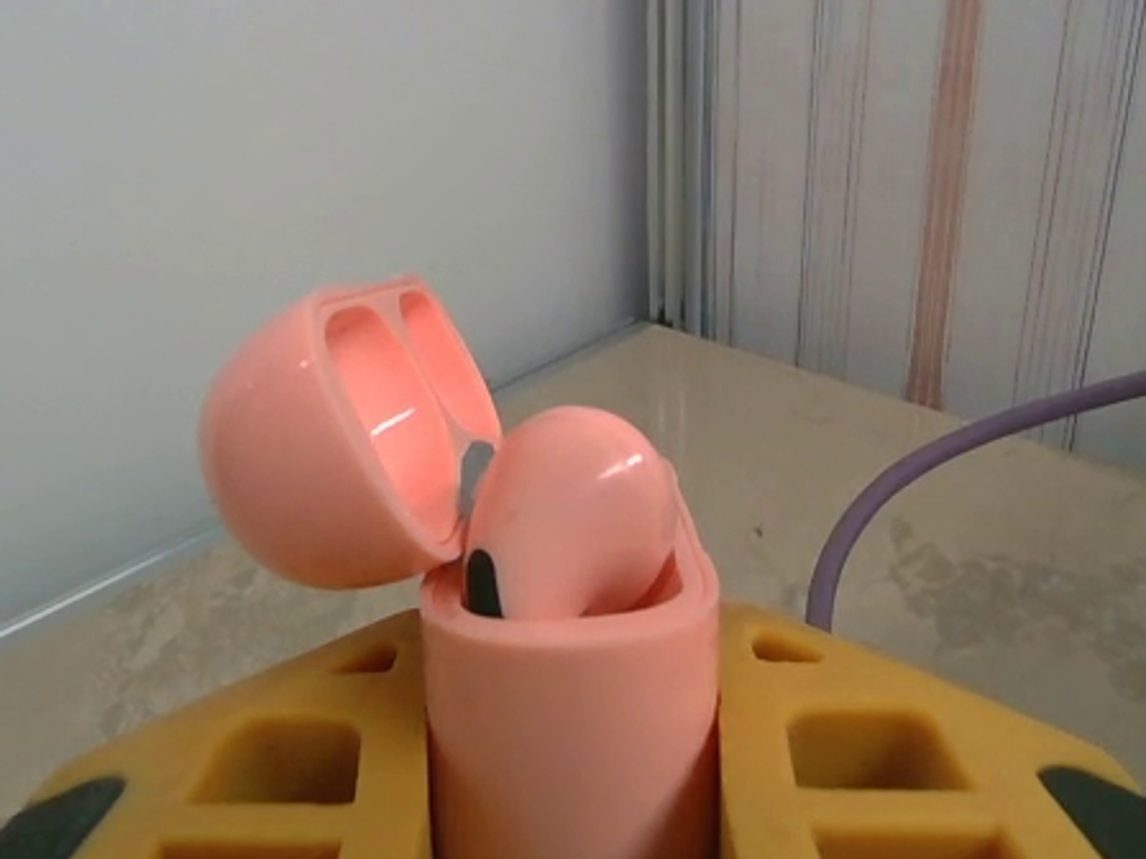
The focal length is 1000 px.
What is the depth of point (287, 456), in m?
0.072
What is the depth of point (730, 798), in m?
0.063
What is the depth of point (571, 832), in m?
0.065
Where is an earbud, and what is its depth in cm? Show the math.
Position in the image: (576, 512)
Endpoints: (473, 502), (673, 531)
Size in the image = √((673 − 473)² + (531 − 502)²) = 202 px
True size ≈ 1.5 cm
Depth = focal length × true size ÷ size in the image = 1000 × 1.5 ÷ 202 = 7.4 cm
